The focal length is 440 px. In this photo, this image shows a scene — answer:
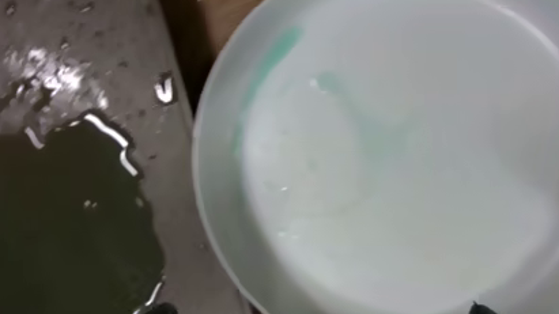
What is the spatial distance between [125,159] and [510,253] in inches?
8.16

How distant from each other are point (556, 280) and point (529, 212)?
0.111ft

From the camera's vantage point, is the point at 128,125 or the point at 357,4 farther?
the point at 128,125

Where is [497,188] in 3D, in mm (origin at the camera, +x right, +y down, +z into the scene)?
(102, 15, 196)

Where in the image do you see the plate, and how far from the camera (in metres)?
[435,165], 0.203 metres

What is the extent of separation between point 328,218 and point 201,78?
0.097 meters

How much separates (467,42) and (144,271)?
21.4 cm

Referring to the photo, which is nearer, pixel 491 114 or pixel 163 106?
pixel 491 114

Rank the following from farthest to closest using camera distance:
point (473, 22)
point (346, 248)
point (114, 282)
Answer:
point (114, 282) → point (346, 248) → point (473, 22)

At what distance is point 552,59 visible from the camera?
18.0 cm

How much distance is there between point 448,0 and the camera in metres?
0.186

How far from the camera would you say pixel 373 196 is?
0.704 feet

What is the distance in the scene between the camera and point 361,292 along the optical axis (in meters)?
0.227

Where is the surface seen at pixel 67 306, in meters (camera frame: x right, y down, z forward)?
(-0.132, 0.094, 0.289)

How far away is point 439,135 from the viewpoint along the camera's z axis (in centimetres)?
20.0

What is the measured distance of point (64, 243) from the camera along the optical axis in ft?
0.915

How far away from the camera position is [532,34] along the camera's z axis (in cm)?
18.0

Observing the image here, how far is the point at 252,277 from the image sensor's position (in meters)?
0.219
